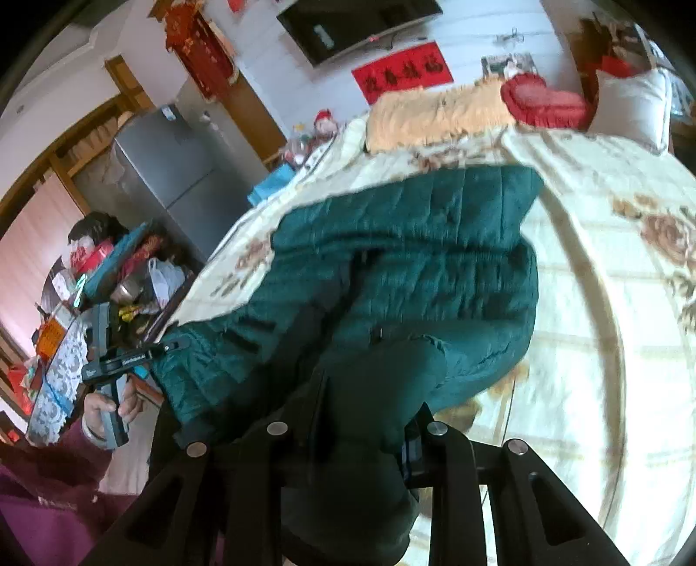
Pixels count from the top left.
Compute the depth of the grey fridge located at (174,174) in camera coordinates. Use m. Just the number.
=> 1.31
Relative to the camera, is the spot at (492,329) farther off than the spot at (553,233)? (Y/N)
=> N
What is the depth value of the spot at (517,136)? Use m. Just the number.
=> 0.48
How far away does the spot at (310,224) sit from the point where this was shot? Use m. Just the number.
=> 0.42
